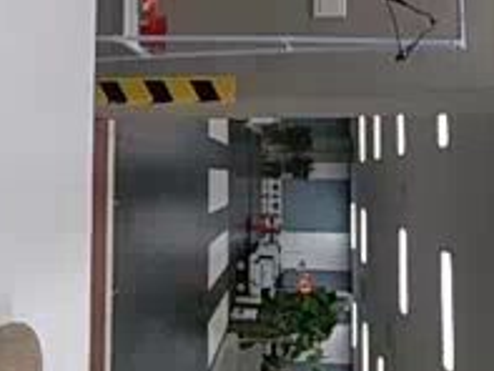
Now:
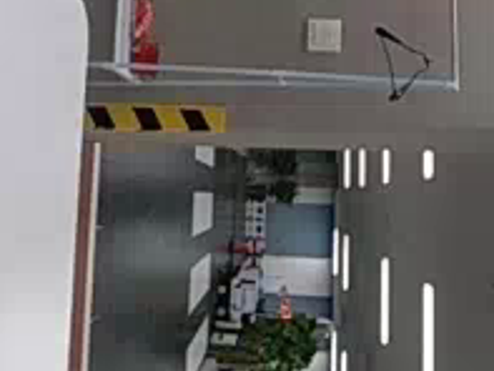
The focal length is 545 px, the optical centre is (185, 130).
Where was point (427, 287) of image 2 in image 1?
[445, 254]
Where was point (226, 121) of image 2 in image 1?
[236, 91]
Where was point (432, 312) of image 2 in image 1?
[451, 279]
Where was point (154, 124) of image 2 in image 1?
[165, 96]
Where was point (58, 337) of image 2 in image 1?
[79, 264]
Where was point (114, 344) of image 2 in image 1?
[135, 317]
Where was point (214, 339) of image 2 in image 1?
[234, 314]
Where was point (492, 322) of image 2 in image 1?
out of view
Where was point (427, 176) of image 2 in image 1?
[443, 144]
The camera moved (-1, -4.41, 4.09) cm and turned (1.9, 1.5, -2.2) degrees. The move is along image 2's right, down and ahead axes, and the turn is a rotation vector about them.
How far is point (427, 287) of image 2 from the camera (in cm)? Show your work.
In image 1: (445, 254)
Lens distortion: small
With the camera's turn undone = (445, 254) rotated by (-1.9, -1.5, 2.2) degrees = (425, 281)
Disparity in y = 281 − 287 = -6 px, too small to triangulate
Depth ≈ 592.7 cm
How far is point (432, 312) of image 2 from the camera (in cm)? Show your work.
In image 1: (451, 279)
Lens distortion: small
With the camera's turn undone = (451, 279) rotated by (-1.9, -1.5, 2.2) degrees = (430, 307)
Disparity in y = 307 − 312 = -5 px, too small to triangulate
Depth ≈ 573.7 cm
